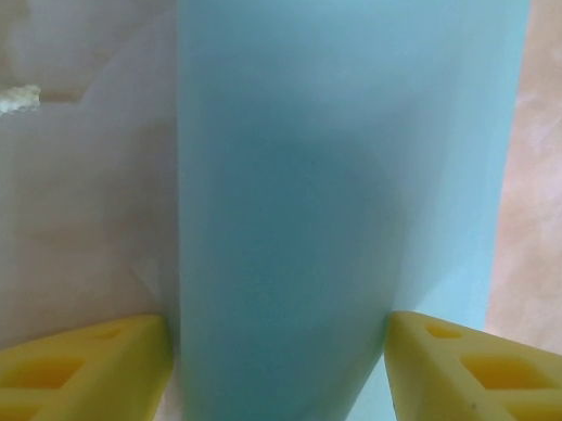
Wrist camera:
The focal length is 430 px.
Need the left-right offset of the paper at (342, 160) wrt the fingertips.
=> Close to 1.4 centimetres to the right.
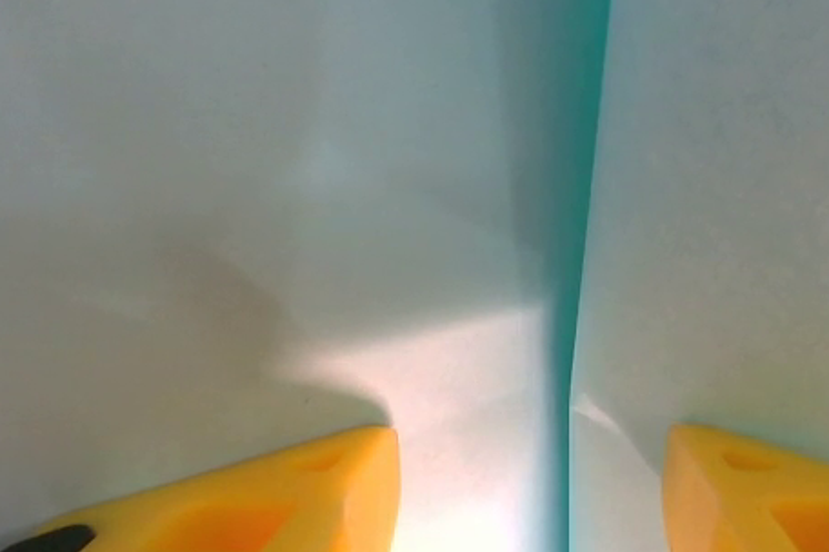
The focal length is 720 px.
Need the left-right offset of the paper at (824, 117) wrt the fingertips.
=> Close to 2.8 centimetres to the right.
